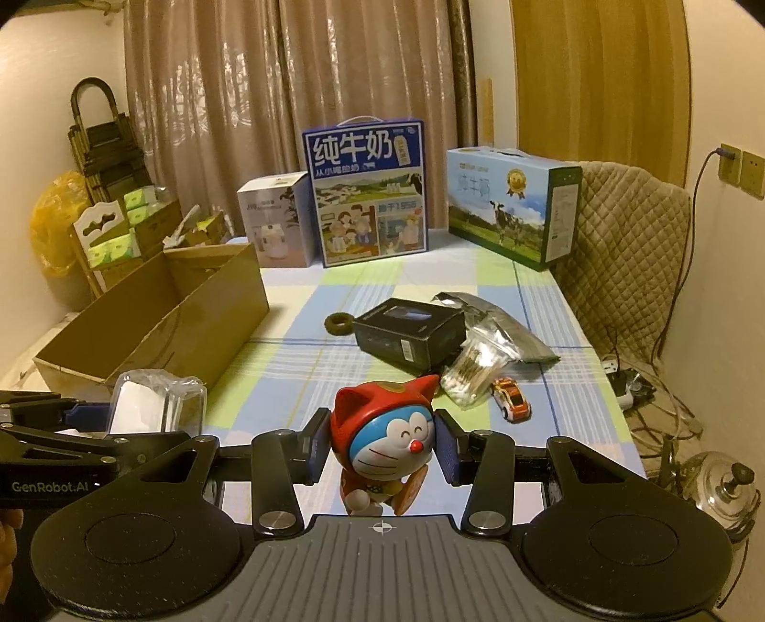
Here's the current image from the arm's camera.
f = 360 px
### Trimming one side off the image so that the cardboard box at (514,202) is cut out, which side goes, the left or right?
Right.

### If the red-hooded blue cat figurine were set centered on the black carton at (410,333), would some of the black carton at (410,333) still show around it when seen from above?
Yes.

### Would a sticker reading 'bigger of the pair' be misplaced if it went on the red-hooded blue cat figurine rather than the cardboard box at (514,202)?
Yes.

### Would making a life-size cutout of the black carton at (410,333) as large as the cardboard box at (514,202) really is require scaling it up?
Yes.

